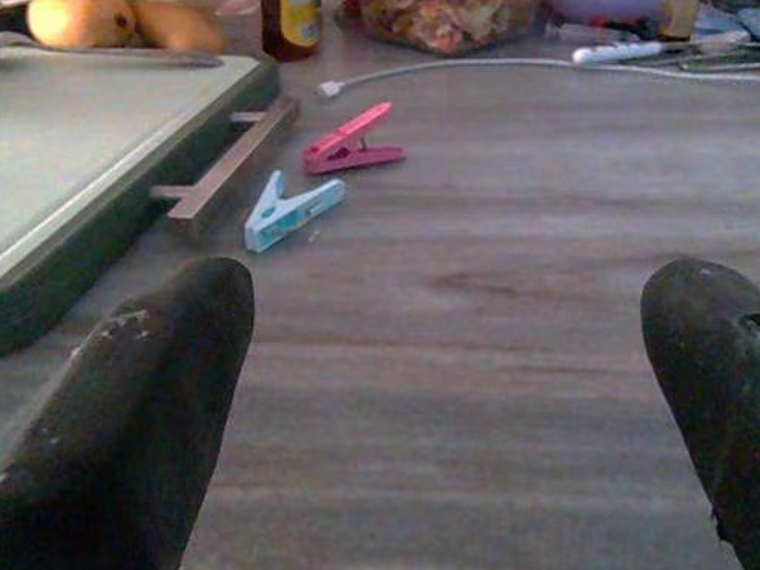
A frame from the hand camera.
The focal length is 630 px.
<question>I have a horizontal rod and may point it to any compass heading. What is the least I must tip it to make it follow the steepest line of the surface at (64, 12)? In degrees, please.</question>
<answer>78</answer>
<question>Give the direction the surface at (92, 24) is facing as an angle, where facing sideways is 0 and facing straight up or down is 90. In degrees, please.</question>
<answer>3</answer>
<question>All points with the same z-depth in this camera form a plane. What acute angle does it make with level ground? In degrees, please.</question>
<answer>53</answer>
